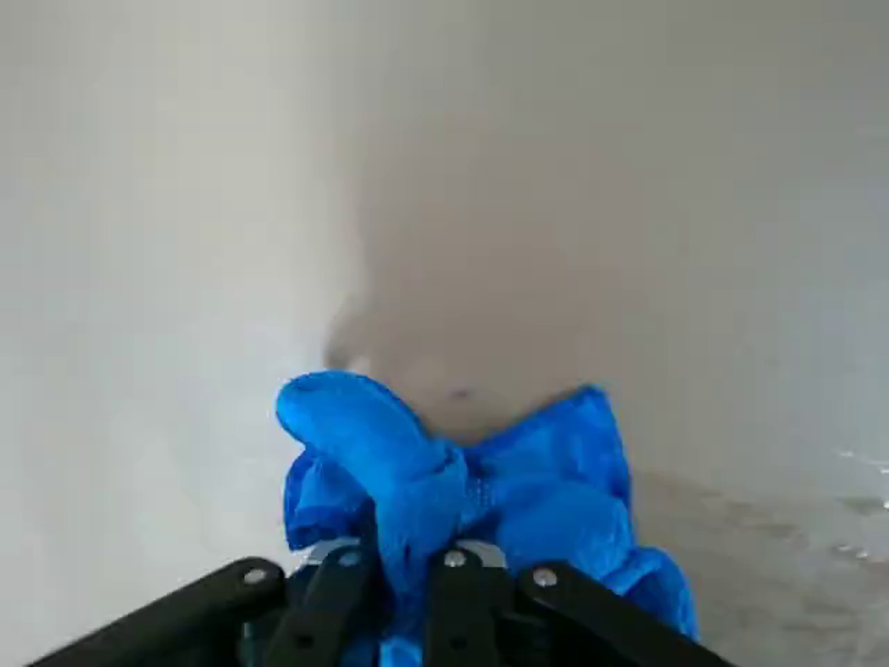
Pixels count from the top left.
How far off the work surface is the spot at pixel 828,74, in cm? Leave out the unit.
0.0
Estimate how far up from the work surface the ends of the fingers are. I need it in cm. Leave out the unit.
3.3
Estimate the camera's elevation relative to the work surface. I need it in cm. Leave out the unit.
17.1
